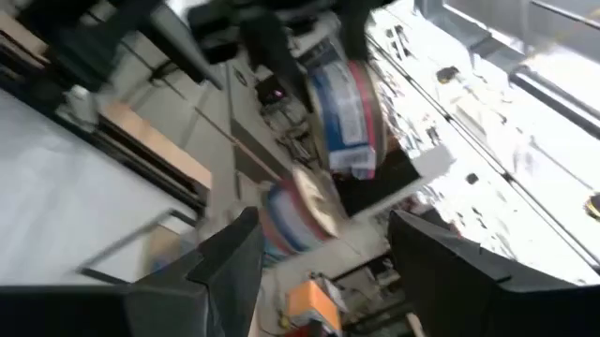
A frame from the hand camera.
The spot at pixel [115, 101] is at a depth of 26.7 inches.
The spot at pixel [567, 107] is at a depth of 101.3 inches.
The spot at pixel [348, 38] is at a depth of 9.3 inches.
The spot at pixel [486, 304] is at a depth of 2.4 inches.
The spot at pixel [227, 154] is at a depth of 128.9 inches.
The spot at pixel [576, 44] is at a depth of 98.4 inches.
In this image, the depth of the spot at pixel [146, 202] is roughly 24.3 inches.
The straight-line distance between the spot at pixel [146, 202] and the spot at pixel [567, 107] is 129.2 inches.
